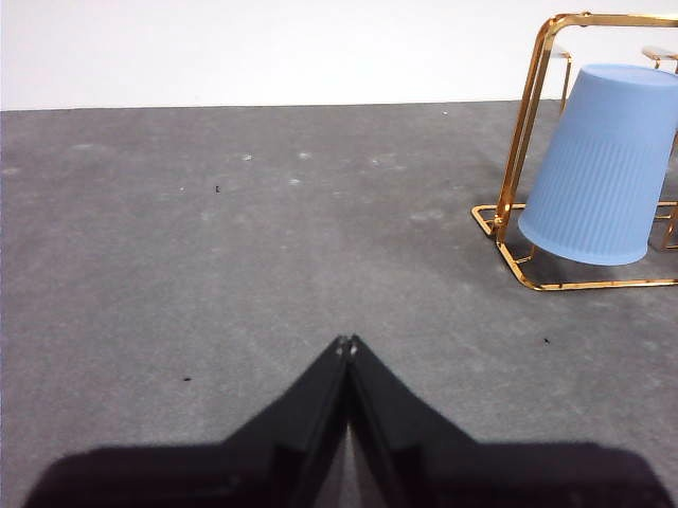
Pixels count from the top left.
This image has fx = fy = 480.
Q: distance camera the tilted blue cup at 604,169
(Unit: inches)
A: 11.0 inches
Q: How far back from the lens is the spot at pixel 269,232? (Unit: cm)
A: 40.7 centimeters
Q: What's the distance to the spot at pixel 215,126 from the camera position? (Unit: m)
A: 0.617 meters
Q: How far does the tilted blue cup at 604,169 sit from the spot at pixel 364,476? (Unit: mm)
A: 252 millimeters
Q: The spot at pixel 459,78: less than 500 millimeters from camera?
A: no
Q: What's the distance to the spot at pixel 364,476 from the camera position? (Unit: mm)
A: 98 millimeters
